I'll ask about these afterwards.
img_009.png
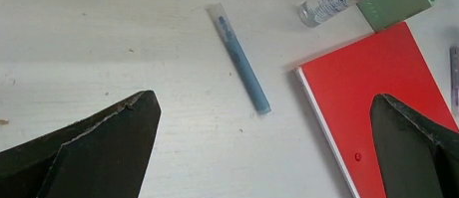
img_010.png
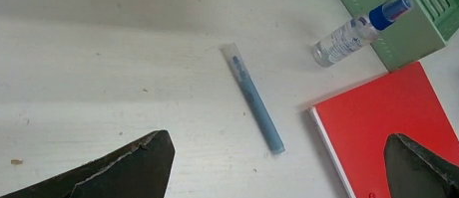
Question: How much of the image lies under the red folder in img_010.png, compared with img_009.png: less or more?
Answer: Less

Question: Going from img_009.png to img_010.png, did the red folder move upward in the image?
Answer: No

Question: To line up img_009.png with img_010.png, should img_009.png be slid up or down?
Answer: Down

